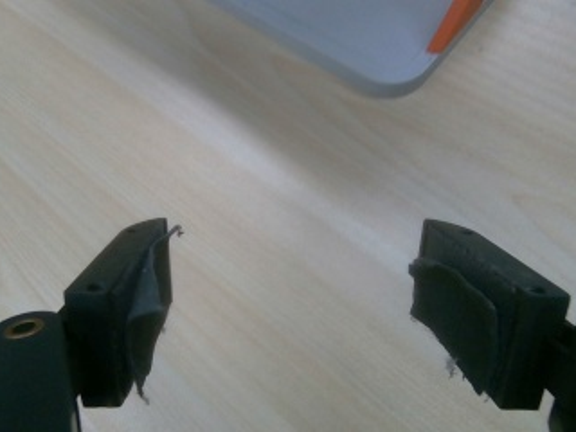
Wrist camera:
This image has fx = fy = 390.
Operator: distance camera the orange post at column 454, row 24
Measure in cm.
Robot: Somewhere near 19.0 cm.
Operator: What's the z-distance of point column 296, row 159 from the camera? Measure in cm.
Robot: I'd say 20.7 cm.
Operator: Point column 40, row 31 is how far from the camera? Measure in cm.
Robot: 24.8 cm, roughly.
Operator: What's the camera depth reading for point column 450, row 193? Measure in cm.
Robot: 19.6 cm from the camera.
Operator: Estimate the distance between the camera and point column 305, row 216. Measure in cm.
Robot: I'd say 19.7 cm.
